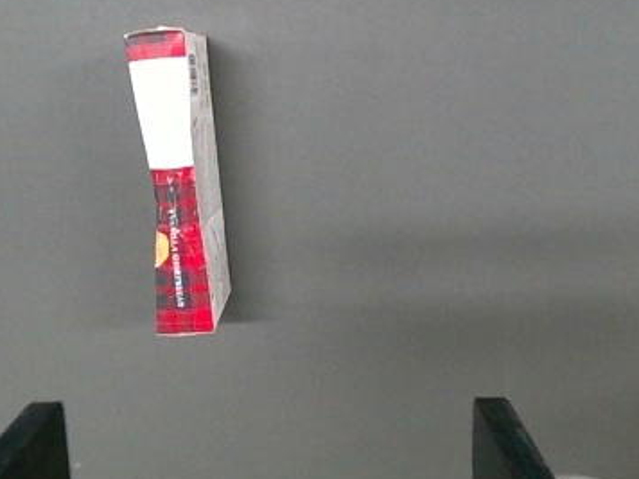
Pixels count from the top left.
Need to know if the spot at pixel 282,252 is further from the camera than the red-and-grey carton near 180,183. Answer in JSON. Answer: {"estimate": true}
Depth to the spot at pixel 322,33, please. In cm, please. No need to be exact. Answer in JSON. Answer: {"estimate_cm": 50}
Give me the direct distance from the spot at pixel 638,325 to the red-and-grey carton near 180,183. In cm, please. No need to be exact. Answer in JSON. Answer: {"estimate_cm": 38}
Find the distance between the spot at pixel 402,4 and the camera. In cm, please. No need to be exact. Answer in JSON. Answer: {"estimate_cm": 50}
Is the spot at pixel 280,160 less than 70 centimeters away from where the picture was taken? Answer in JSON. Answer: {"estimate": true}
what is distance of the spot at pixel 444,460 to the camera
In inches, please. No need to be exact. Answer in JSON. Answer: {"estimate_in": 24}
